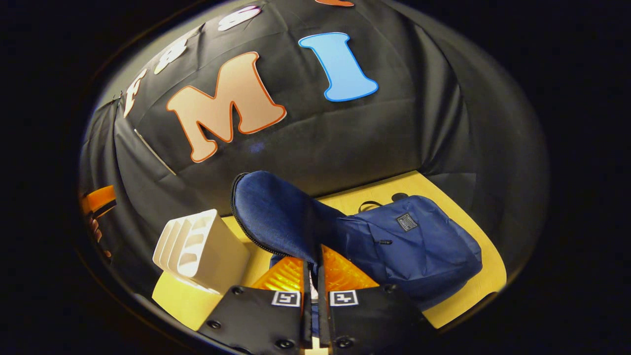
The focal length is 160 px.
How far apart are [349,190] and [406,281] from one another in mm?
437

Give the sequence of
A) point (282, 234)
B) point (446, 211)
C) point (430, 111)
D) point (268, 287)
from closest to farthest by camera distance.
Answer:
point (268, 287) → point (282, 234) → point (446, 211) → point (430, 111)

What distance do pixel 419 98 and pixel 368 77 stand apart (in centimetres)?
19.0

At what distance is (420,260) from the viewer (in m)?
0.183

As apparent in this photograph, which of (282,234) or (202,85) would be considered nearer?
(282,234)

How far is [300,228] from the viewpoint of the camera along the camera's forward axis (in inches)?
4.94

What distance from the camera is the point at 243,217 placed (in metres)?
0.111

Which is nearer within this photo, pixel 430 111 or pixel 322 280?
pixel 322 280

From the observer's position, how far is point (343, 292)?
65 mm

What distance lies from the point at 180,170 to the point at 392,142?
2.697 feet

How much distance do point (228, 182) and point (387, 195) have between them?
55.7 cm

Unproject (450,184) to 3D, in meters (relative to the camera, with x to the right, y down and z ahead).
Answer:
(0.539, 0.012, 0.465)

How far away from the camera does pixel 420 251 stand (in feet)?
0.650

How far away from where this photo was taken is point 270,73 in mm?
337

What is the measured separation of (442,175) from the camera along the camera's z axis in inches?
19.72

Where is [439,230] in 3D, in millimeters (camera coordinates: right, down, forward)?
(230, 102, 215)

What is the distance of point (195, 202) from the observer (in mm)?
610

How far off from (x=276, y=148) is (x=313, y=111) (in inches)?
6.43

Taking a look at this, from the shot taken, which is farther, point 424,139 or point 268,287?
point 424,139

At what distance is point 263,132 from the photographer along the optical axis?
424mm

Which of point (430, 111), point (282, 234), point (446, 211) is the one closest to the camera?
point (282, 234)

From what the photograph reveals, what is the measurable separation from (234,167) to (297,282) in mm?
503

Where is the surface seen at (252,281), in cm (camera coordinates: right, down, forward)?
(-15.7, 28.4, 30.5)
